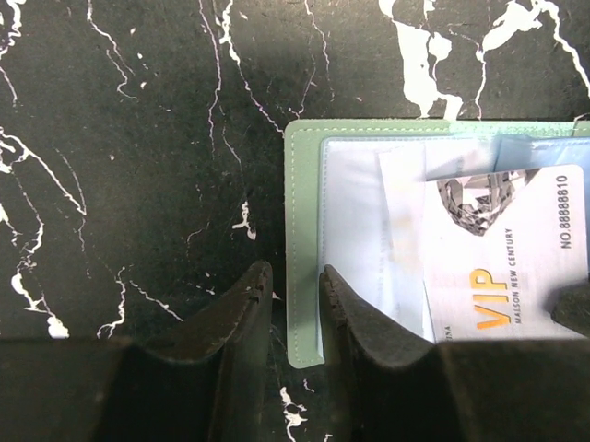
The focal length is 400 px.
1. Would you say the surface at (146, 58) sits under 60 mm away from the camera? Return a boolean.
false
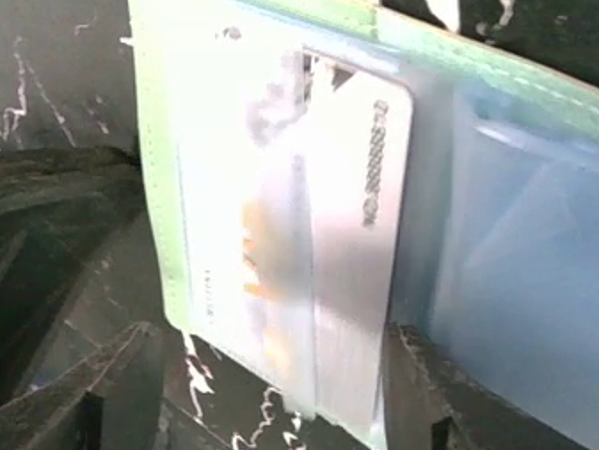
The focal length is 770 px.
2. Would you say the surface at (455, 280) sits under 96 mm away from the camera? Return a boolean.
false
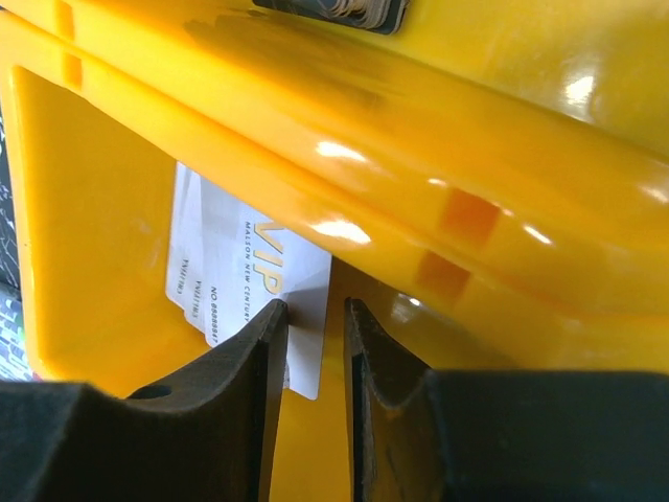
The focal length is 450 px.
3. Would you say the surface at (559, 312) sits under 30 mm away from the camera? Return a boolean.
false
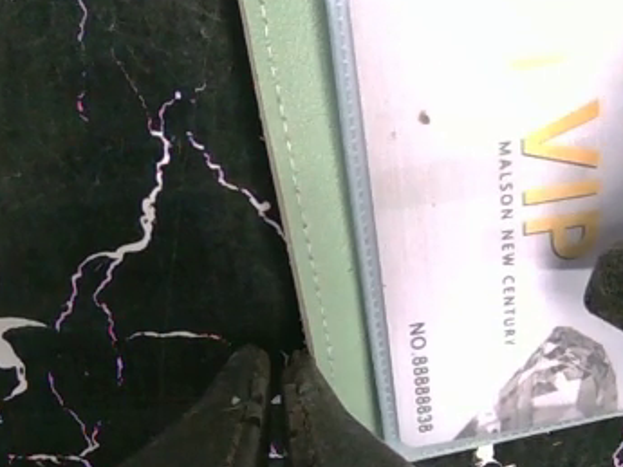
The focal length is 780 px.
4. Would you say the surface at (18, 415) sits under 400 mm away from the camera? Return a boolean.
true
